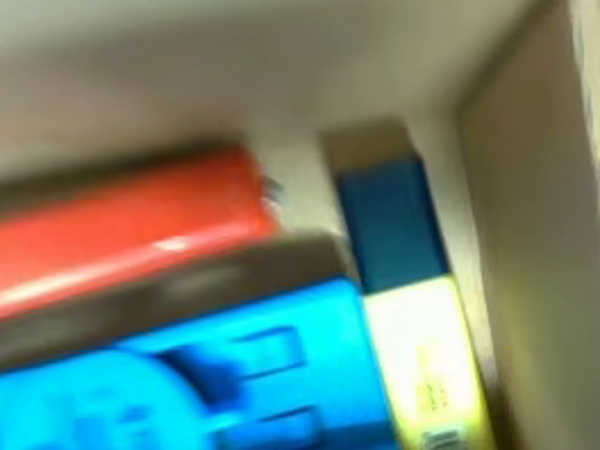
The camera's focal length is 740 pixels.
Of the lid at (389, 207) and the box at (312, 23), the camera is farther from the lid.
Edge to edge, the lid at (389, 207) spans 2 centimetres.
